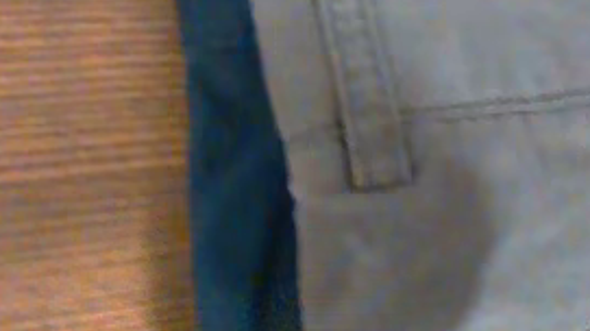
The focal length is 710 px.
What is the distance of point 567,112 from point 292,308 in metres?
0.074

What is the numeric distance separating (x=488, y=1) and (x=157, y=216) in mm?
96

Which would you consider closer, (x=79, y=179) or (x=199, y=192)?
(x=199, y=192)

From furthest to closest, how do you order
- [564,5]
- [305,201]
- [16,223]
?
[16,223], [564,5], [305,201]

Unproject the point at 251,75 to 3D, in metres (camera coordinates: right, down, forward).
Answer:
(-0.009, -0.021, 0.169)

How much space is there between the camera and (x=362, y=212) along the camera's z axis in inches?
5.22

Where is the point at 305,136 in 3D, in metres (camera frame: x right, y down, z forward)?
(0.003, -0.005, 0.134)

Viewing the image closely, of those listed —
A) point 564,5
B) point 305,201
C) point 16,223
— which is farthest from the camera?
point 16,223

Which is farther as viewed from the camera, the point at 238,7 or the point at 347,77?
the point at 238,7

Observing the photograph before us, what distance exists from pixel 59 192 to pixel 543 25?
120 mm

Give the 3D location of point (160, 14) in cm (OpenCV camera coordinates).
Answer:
(-3.5, -4.0, 19.9)

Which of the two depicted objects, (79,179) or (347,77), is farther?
(79,179)

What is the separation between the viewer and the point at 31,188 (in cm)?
18.1

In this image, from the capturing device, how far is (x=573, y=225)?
0.143 metres

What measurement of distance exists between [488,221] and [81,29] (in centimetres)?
11.6

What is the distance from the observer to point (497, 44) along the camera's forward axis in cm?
14.7

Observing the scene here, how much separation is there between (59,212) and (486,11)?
0.110 m

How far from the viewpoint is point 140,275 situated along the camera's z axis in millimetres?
181

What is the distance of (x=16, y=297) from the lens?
0.174 m

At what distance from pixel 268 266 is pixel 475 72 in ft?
0.199

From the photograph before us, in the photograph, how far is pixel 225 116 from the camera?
0.167 metres

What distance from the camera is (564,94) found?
14.9 centimetres

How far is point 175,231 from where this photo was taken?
18.6cm
